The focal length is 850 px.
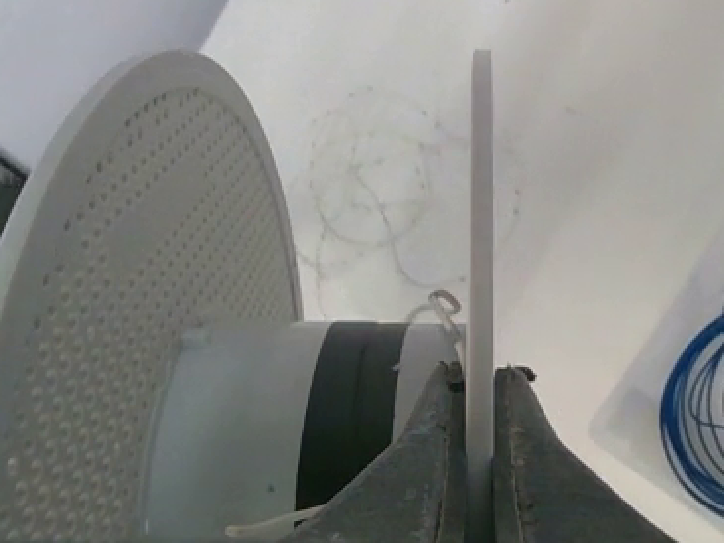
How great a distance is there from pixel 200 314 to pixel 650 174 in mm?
422

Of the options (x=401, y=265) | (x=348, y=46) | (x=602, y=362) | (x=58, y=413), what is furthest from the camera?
(x=348, y=46)

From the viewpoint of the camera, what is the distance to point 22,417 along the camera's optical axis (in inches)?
4.95

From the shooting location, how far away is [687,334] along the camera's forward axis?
1.581 ft

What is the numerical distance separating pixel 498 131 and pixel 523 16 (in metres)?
0.099

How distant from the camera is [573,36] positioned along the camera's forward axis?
61.5 cm

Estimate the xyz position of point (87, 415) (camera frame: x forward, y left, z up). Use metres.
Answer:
(0.142, 0.043, -0.023)

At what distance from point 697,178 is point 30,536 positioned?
1.558 ft

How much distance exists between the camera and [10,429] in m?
0.123

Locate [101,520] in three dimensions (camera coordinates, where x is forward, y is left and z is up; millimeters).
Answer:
(146, 42, -41)

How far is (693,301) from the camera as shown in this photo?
487 mm

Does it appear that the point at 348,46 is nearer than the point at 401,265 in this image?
No

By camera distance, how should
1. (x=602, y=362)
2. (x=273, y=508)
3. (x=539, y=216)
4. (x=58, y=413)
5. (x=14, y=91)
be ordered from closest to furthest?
(x=58, y=413) → (x=273, y=508) → (x=602, y=362) → (x=539, y=216) → (x=14, y=91)

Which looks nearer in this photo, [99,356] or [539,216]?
[99,356]

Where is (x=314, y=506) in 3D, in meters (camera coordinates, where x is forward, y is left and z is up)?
(0.158, 0.008, -0.043)

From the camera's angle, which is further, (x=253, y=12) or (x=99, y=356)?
(x=253, y=12)

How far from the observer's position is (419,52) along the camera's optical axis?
27.92 inches

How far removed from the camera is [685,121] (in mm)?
533

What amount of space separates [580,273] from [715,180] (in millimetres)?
103

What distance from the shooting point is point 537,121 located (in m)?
0.608

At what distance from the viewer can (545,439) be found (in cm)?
10.4

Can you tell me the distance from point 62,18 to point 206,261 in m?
0.766

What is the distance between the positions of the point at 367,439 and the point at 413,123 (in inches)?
21.55
